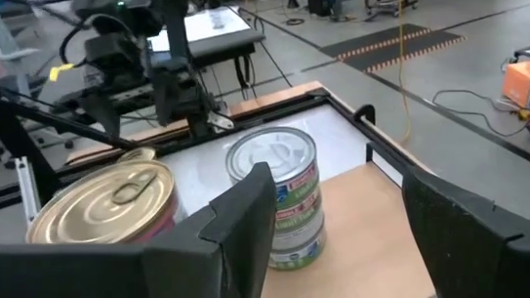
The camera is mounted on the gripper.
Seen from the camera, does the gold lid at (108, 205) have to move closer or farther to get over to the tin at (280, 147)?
farther
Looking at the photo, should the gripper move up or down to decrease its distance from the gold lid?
down
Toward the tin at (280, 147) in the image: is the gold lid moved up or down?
up
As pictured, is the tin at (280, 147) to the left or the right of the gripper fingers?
left
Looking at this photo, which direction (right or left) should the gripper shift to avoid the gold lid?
right
